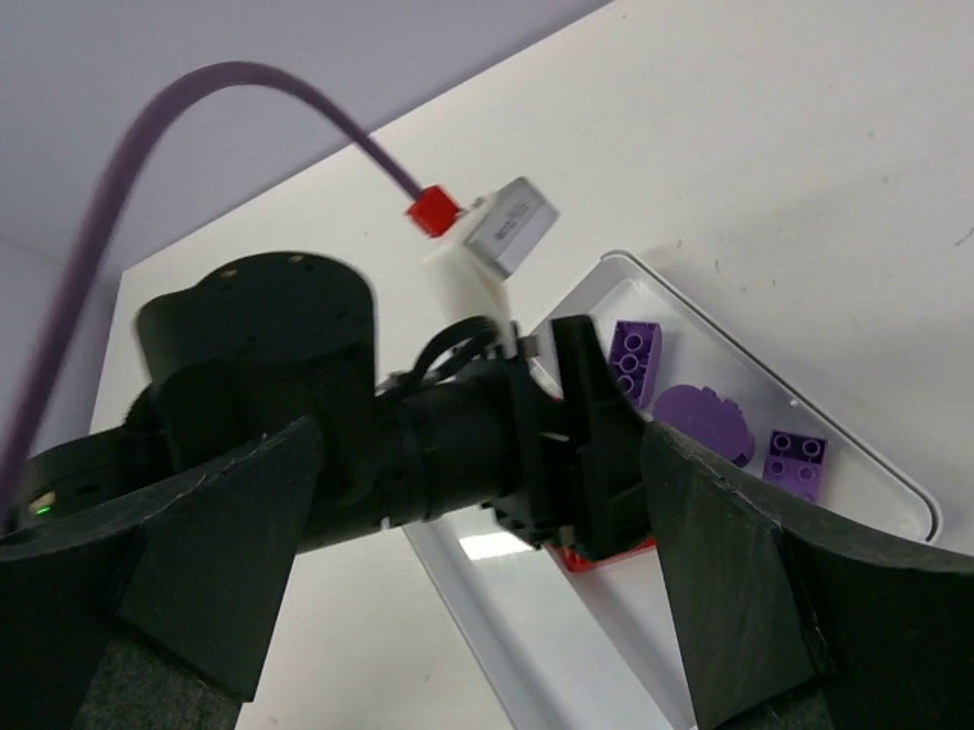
[INFO] Euclidean distance to the purple studded brick at x=694, y=411 from fingertips: 0.264 meters
